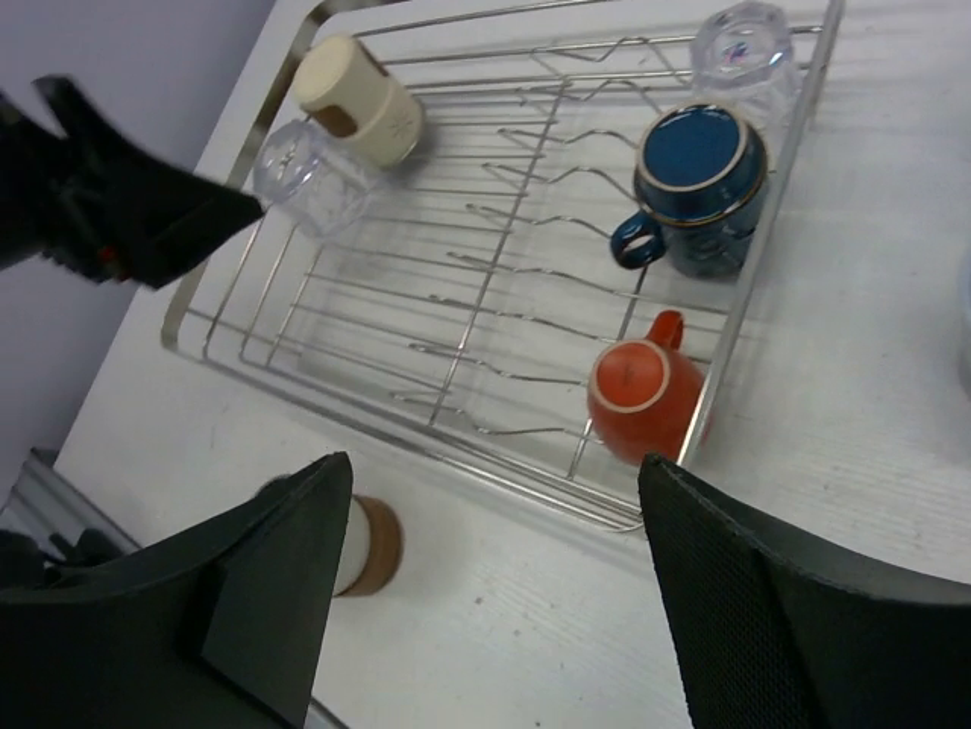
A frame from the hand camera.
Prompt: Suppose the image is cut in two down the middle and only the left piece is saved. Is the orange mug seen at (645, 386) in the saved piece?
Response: no

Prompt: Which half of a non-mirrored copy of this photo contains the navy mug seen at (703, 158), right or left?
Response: right

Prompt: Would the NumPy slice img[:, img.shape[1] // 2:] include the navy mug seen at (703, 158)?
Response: yes

